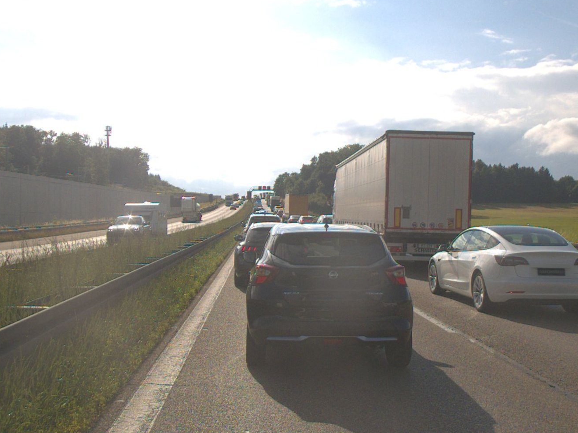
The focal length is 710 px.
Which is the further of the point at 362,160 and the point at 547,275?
the point at 362,160

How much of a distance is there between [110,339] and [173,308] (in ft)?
13.4

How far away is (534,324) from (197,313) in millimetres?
5204

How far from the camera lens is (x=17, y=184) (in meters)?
72.1

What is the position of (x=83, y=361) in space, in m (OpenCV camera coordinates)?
(-1.79, 1.21, 6.14)

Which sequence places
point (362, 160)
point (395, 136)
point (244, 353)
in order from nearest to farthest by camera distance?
point (244, 353) < point (395, 136) < point (362, 160)

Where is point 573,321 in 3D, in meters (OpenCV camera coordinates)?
(4.44, 1.56, 11.13)

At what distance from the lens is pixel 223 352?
26.9ft

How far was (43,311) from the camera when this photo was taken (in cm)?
628

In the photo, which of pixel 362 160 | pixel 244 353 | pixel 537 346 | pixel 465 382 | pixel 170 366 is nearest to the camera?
pixel 465 382

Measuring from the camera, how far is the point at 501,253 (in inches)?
465

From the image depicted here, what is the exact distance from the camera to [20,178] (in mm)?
73182

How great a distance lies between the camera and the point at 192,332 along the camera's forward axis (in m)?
9.43

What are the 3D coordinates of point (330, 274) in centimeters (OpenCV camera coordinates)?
(41, 55, 703)

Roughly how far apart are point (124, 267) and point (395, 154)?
12.8 metres

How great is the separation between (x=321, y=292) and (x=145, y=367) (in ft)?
6.67

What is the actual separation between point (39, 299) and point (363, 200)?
19.8 m

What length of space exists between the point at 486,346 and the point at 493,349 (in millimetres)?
273

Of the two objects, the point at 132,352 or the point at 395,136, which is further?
the point at 395,136

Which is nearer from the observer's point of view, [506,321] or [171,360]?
[171,360]

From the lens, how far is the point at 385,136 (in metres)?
21.3

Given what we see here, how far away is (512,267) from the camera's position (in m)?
11.6

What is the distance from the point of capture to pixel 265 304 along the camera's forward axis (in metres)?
7.13
